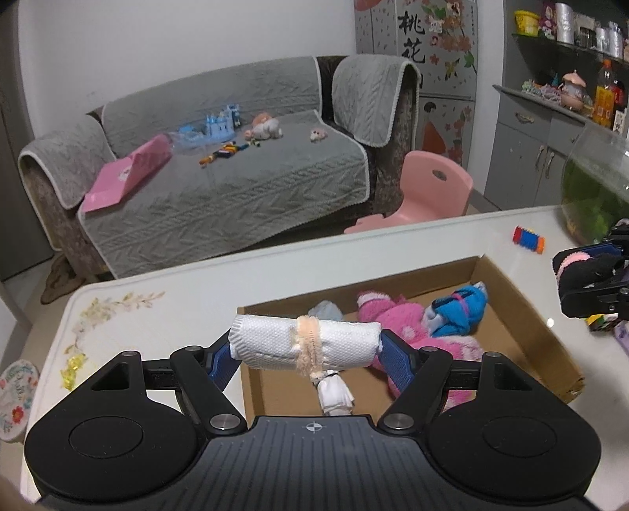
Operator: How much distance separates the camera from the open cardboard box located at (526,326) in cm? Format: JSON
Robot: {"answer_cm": 27.8}
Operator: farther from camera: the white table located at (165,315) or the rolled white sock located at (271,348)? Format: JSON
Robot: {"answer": "white table"}
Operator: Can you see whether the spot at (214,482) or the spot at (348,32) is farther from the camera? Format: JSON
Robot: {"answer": "spot at (348,32)"}
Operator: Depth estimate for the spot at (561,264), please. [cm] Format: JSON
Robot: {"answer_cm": 15.8}
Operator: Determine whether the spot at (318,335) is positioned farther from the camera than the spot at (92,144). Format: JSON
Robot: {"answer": false}
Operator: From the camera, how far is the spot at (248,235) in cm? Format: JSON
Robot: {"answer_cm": 110.5}
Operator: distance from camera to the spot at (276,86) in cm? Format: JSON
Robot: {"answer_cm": 124.7}
